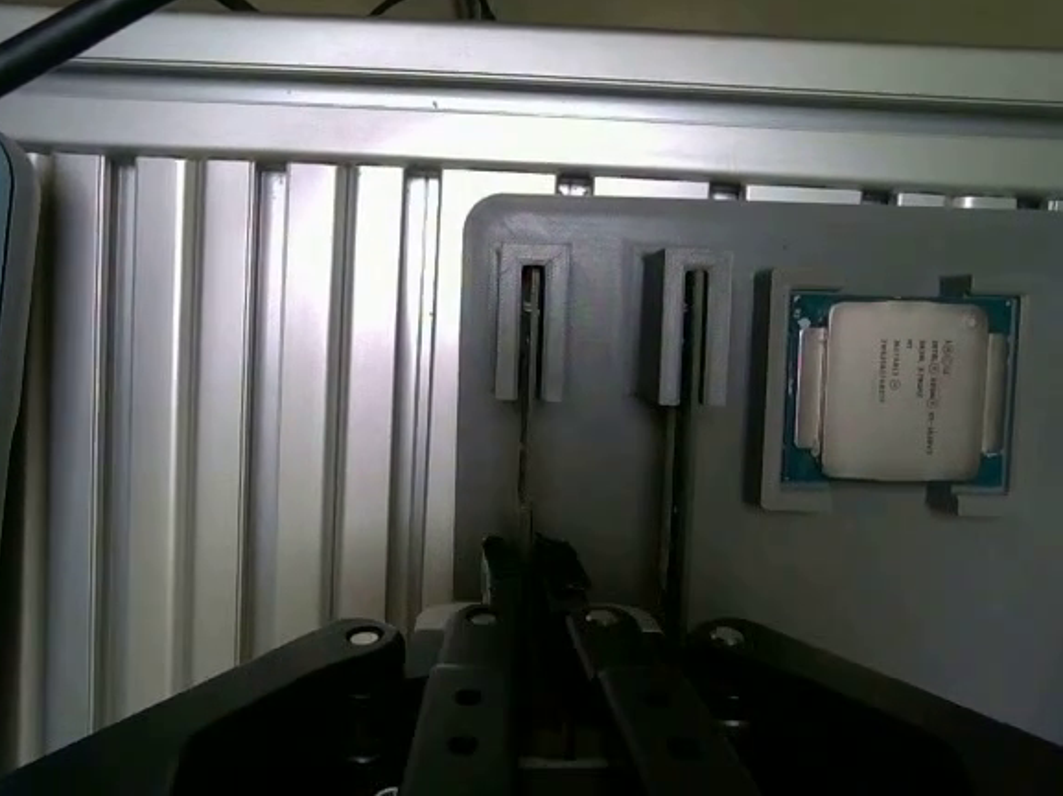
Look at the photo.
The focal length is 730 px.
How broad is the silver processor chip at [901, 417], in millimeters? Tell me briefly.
The width of the silver processor chip at [901, 417] is 39 mm.
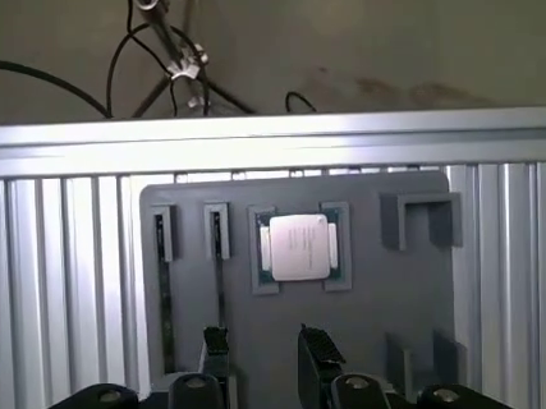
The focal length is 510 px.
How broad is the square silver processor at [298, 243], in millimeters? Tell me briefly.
The width of the square silver processor at [298, 243] is 50 mm.
